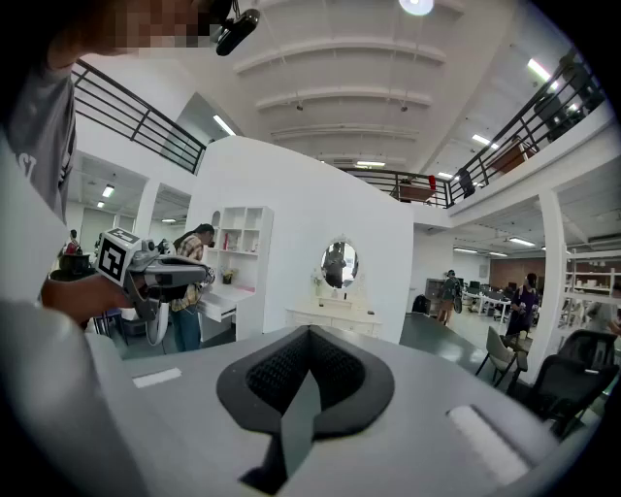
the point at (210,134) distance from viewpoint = 3.579 m
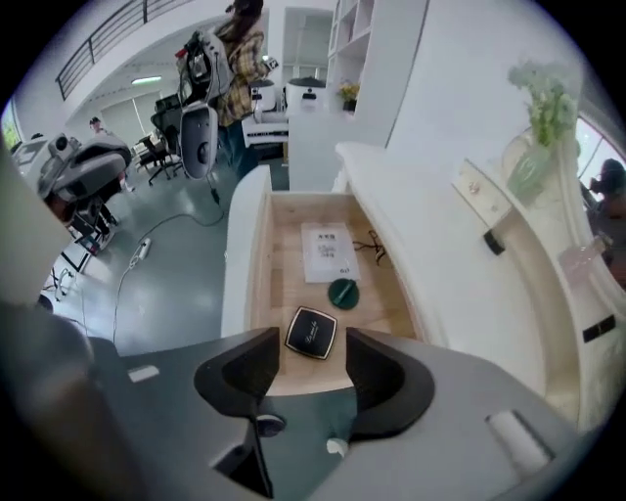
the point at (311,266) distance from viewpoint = 0.271 m
